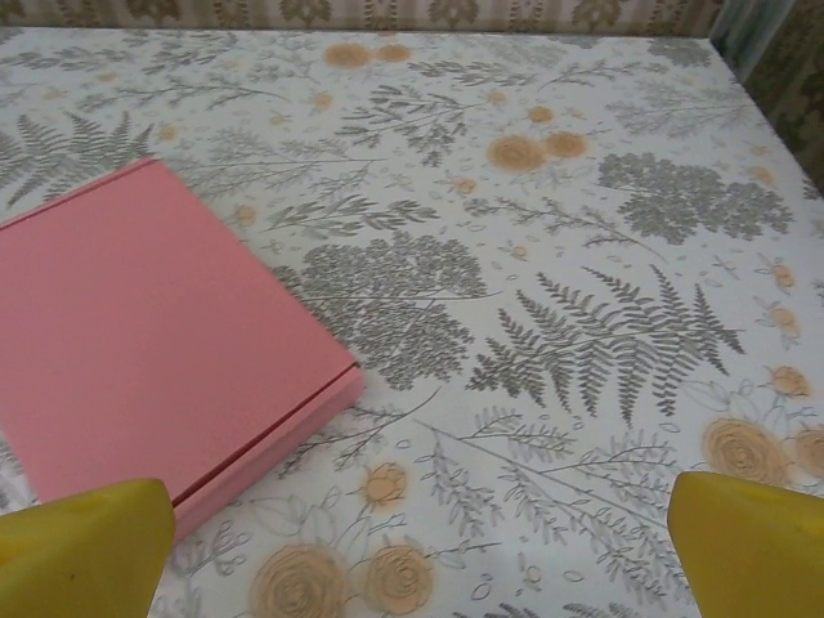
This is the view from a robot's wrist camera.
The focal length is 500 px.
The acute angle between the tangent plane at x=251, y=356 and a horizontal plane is 1°.
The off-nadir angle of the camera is 34°.
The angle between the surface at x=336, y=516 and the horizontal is 0°.
